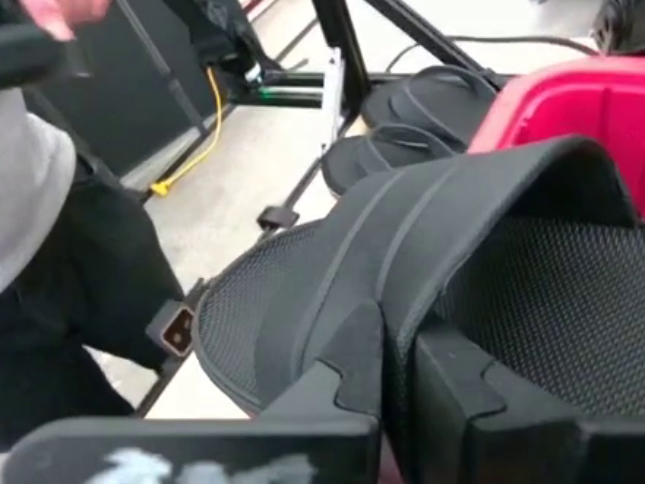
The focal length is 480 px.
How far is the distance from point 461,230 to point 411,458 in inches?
1.75

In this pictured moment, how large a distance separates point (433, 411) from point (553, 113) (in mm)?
257

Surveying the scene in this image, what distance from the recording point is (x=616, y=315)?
0.134 meters

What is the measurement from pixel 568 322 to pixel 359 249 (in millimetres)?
70

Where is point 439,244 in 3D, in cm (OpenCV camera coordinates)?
(2.4, 0.1, 9.6)

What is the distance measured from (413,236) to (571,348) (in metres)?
0.066

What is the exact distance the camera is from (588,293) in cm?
14.0

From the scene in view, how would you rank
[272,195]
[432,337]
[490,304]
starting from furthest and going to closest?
[272,195] > [490,304] > [432,337]

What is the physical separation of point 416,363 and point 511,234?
9.3 centimetres

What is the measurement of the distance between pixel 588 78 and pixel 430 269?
248 mm

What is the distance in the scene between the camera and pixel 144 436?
0.034m

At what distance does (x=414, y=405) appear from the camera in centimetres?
8.3

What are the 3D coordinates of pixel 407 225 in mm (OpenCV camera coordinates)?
(20, -4, 108)

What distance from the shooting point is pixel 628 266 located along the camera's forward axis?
5.51 inches

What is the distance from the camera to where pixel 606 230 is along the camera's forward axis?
0.486ft

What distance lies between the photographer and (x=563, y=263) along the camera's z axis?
0.483 feet

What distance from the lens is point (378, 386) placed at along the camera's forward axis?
65mm

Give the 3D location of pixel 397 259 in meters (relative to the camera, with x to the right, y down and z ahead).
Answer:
(0.016, 0.004, 0.102)

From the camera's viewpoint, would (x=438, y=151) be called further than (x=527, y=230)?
Yes

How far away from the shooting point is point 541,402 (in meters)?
0.059

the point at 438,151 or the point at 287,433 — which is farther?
the point at 438,151

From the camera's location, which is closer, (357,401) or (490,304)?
(357,401)

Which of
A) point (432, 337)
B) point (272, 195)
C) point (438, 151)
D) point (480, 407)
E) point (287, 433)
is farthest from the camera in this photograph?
point (272, 195)
